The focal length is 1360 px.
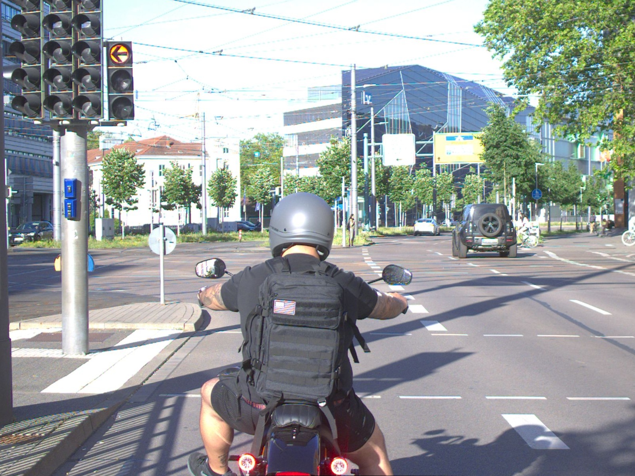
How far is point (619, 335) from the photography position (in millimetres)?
17458

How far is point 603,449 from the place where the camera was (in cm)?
895

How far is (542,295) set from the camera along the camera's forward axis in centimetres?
2484

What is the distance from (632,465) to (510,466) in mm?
741

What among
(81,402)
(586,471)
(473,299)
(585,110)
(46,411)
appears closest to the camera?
(586,471)

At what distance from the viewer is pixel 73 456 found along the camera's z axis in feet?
27.2

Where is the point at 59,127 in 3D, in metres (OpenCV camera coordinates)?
(-2.64, -1.13, 13.92)

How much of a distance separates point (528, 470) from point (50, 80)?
289 inches

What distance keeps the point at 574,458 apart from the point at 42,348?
25.5 feet

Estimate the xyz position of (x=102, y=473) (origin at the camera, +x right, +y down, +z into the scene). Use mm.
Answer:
(-1262, 1379, 8016)

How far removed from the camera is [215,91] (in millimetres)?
44105

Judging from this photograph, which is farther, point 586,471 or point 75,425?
point 75,425

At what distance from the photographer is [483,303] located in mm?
22476

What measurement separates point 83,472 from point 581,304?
15575 mm

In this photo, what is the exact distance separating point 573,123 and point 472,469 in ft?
200

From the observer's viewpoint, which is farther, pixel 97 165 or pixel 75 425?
pixel 97 165

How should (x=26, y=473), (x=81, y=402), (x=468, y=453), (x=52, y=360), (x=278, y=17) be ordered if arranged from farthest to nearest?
(x=278, y=17) > (x=52, y=360) > (x=81, y=402) > (x=468, y=453) > (x=26, y=473)

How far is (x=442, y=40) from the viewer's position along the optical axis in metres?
31.4

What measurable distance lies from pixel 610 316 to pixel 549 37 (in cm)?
4700

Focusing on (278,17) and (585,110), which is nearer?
(278,17)

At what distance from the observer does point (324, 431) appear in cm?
491

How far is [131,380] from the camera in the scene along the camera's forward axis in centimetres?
1221

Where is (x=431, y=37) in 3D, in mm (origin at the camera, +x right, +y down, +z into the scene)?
(2857, -4970, 33822)
